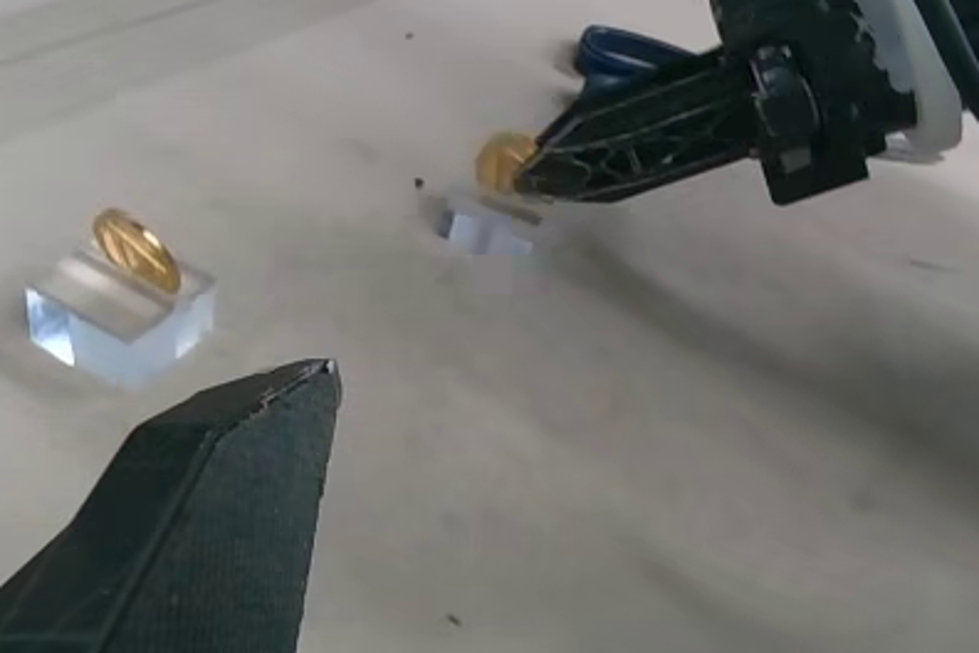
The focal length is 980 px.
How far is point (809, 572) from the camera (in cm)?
24.3
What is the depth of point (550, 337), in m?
0.278
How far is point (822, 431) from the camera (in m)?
0.283
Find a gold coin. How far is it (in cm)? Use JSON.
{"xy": [132, 248], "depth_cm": 23.7}
